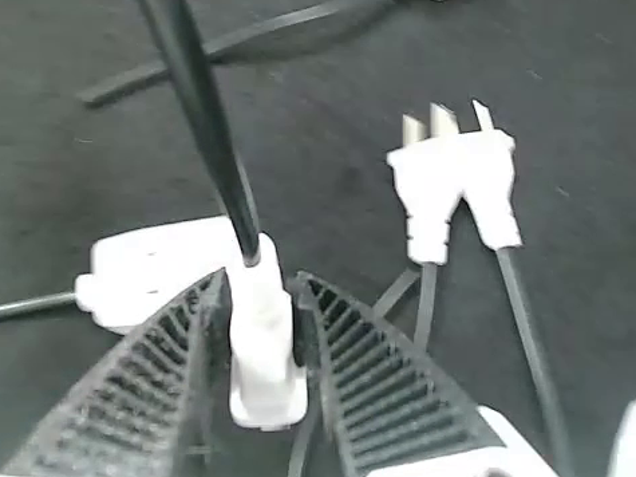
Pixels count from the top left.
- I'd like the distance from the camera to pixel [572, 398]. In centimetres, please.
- approximately 18.7 centimetres
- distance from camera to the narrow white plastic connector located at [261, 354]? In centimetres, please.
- approximately 12.1 centimetres
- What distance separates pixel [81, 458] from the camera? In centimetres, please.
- approximately 8.3 centimetres
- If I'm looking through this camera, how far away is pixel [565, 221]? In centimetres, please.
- approximately 20.8 centimetres
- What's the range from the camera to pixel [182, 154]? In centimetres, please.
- approximately 21.9 centimetres
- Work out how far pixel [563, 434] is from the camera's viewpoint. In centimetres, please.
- approximately 18.2 centimetres
